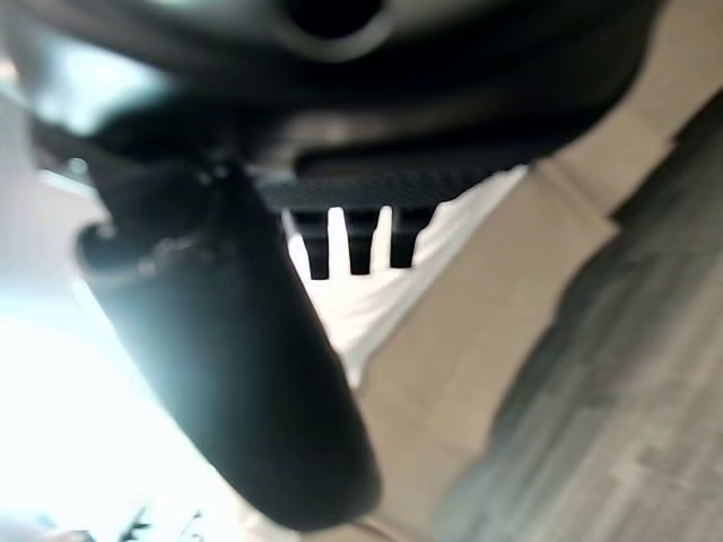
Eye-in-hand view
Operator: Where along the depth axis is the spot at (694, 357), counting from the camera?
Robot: 0.583 m
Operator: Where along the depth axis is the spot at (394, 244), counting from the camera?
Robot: 0.177 m
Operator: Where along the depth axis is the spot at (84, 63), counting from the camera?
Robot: 0.049 m
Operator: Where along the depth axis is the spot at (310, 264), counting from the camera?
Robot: 0.179 m
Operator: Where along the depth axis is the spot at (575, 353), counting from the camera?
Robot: 0.779 m
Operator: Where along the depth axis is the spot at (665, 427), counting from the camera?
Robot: 0.556 m
